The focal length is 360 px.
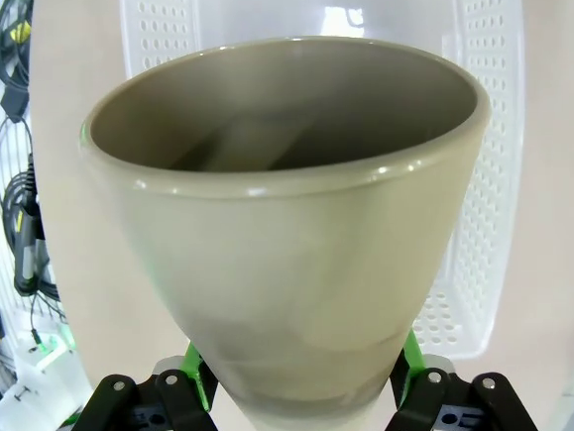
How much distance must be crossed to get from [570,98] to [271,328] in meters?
0.294

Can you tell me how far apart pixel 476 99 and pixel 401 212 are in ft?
0.110

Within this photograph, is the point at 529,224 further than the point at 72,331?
No

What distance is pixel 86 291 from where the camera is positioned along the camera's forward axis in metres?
0.349

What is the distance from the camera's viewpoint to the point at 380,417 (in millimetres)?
328

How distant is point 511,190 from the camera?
0.167 m

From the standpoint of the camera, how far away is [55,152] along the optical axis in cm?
30.7

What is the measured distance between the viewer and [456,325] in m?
0.230

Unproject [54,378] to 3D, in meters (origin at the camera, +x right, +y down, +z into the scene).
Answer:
(-0.433, 0.297, 0.516)

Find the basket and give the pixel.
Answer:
(497, 120)

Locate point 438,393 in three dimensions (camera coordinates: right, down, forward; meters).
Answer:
(0.041, 0.049, 0.084)

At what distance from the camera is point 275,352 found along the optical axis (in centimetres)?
7.3

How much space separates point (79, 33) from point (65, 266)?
24.4 centimetres

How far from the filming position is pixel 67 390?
52.9 centimetres

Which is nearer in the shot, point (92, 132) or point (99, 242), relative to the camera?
point (92, 132)

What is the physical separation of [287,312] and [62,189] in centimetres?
34.5

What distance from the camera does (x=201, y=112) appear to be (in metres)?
0.110

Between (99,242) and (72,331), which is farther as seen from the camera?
(72,331)
